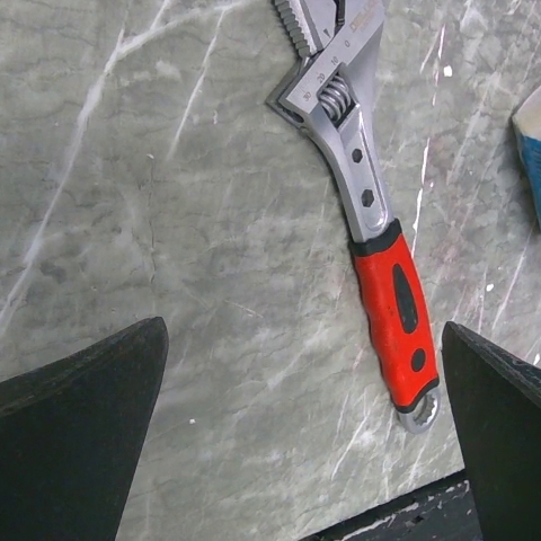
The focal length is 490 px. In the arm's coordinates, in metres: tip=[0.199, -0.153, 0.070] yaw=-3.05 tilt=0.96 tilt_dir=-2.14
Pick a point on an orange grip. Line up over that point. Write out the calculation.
Orange grip: at (391, 292)
Spot straight below the gripper: (205, 294)
Error right in the image: about 0.092 m
Error up in the image: about -0.009 m
Image right, in the arm's axes = (cos(yaw), sin(yaw)) = (cos(-3.05), sin(-3.05)) = (-0.996, -0.091)
Image up, in the arm's axes = (-sin(yaw), cos(yaw)) = (0.091, -0.996)
Move = error right * image right + error up * image up = 0.092 * (-0.996, -0.091) + (-0.009) * (0.091, -0.996) = (-0.092, 0.001) m
Target = tip + move = (0.199, -0.153) + (-0.092, 0.001) = (0.107, -0.152) m
Distance to move = sqrt((-0.092)^2 + 0.001^2) = 0.092 m
Lined up to begin with (within 0.02 m)? 0.092 >= 0.02, so no
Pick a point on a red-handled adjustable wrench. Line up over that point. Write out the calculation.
Red-handled adjustable wrench: at (321, 98)
Spot straight below the gripper: (205, 294)
Error right in the image: about 0.046 m
Error up in the image: about 0.078 m
Image right, in the arm's axes = (cos(yaw), sin(yaw)) = (cos(-3.05), sin(-3.05)) = (-0.996, -0.091)
Image up, in the arm's axes = (-sin(yaw), cos(yaw)) = (0.091, -0.996)
Move = error right * image right + error up * image up = 0.046 * (-0.996, -0.091) + 0.078 * (0.091, -0.996) = (-0.039, -0.082) m
Target = tip + move = (0.199, -0.153) + (-0.039, -0.082) = (0.160, -0.235) m
Distance to move = sqrt((-0.039)^2 + (-0.082)^2) = 0.091 m
Lined up to begin with (within 0.02 m)? 0.091 >= 0.02, so no
